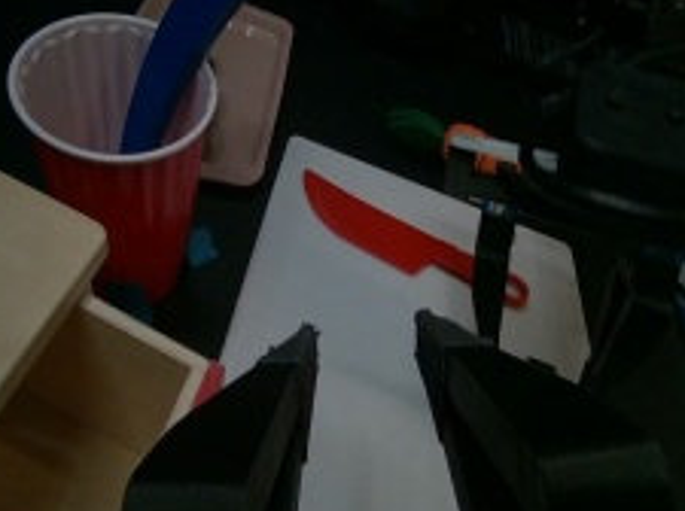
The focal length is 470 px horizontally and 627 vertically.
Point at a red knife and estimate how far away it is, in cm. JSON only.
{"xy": [382, 226], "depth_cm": 39.2}
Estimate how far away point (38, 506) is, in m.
0.223
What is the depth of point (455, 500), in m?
0.288
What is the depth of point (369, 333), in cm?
33.7
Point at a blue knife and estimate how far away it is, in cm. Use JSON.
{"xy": [193, 50], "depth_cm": 25.6}
